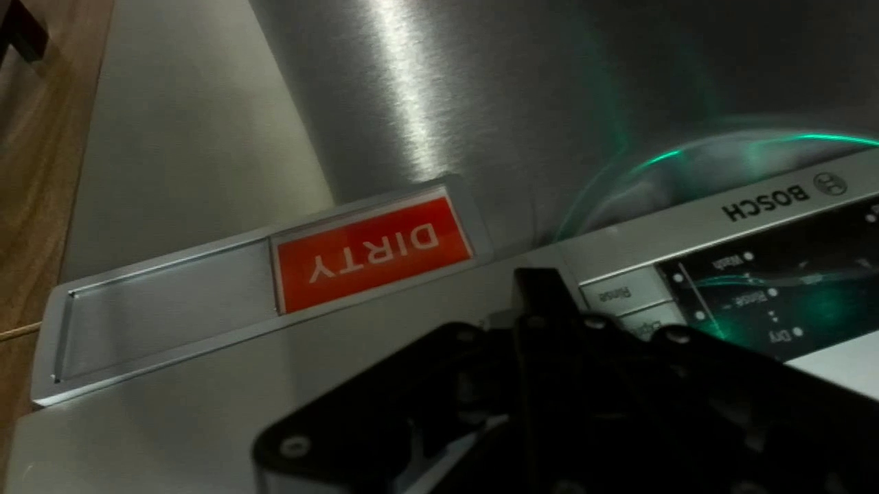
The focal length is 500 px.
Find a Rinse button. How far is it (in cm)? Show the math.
Location: (622, 289)
Edge pixels: (589, 305), (662, 282)
Apparent size = sqrt((662 - 589)^2 + (305 - 282)^2) = 77 px
Actual size: about 2.8 cm
Distance = focal length * actual size / apparent size = 500 * 2.8 / 77 = 18.2 cm
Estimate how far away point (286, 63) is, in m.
0.30
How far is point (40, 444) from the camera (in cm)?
16.9
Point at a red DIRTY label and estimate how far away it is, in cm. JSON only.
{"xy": [371, 254], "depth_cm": 20.5}
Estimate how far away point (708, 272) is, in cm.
18.1
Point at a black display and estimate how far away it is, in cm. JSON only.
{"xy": [790, 288], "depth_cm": 17.8}
